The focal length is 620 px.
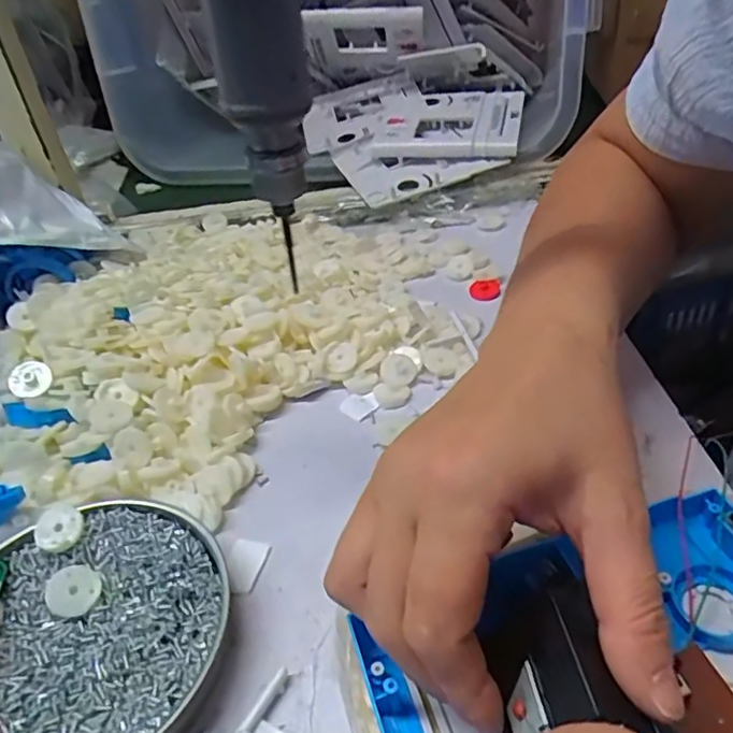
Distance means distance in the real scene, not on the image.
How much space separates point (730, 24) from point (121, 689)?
38.6 cm

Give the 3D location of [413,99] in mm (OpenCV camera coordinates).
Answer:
(52, -297, 686)

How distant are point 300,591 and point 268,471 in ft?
0.270

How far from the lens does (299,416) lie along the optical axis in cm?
38.9

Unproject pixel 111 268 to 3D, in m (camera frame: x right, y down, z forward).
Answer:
(-0.190, -0.073, 0.457)

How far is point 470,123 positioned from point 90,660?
0.563 meters

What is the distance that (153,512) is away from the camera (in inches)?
12.24

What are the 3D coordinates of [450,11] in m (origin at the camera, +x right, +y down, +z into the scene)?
(0.090, -0.379, 0.657)

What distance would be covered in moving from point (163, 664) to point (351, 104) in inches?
25.33

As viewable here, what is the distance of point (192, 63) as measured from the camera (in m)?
0.850

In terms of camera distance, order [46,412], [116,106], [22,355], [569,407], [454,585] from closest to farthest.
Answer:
[454,585], [569,407], [46,412], [22,355], [116,106]

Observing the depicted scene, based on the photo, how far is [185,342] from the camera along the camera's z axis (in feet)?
1.304

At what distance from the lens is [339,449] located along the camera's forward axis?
14.21 inches

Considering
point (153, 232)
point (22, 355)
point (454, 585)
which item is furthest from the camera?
point (153, 232)

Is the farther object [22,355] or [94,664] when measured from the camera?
[22,355]

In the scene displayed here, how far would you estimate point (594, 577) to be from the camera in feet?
0.597

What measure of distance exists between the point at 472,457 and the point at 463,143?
48.4 cm

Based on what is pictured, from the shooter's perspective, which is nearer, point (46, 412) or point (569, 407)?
point (569, 407)

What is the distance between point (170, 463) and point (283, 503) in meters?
0.068

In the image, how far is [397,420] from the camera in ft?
1.223

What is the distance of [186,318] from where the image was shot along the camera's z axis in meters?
0.416

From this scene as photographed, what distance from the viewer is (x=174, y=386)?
390mm

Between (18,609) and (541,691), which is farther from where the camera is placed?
(18,609)
